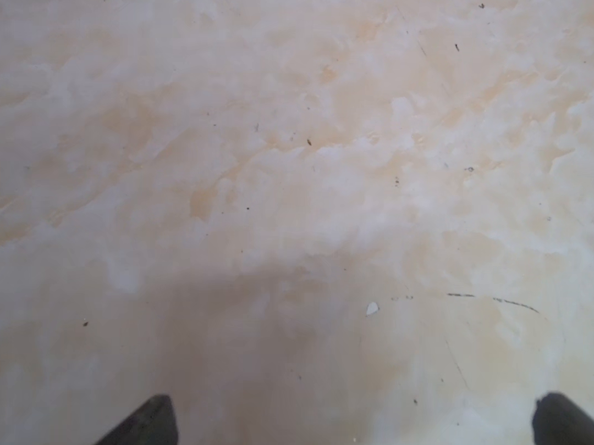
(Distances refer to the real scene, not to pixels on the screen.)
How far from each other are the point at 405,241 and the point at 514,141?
3.84 inches

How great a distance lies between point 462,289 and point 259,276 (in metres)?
0.108

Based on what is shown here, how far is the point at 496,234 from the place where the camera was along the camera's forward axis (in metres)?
0.196

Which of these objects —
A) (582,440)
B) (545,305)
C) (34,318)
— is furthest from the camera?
(34,318)

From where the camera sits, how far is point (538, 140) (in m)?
0.214

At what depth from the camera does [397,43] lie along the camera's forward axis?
10.08 inches

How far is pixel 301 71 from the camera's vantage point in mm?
255

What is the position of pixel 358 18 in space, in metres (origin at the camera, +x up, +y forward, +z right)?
(0.143, 0.269, 0.047)

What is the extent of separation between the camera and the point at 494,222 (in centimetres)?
19.9

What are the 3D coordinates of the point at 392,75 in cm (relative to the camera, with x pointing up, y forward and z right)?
(9.5, 24.6, 6.7)

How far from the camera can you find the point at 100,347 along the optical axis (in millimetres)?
202

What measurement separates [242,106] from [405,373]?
0.588 ft

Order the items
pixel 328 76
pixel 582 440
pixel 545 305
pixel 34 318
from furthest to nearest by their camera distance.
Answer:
pixel 328 76 → pixel 34 318 → pixel 545 305 → pixel 582 440

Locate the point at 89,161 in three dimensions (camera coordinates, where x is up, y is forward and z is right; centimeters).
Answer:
(3.5, 24.5, -12.2)

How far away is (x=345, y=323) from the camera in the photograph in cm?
19.0

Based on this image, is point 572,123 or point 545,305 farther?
point 572,123

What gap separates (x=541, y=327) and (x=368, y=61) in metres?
0.190

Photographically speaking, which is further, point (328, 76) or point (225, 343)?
point (328, 76)

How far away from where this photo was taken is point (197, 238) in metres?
0.218

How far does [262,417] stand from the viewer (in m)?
0.180

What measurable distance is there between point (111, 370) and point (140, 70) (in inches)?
7.04

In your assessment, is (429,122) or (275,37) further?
(275,37)

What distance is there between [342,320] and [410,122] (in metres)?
0.124
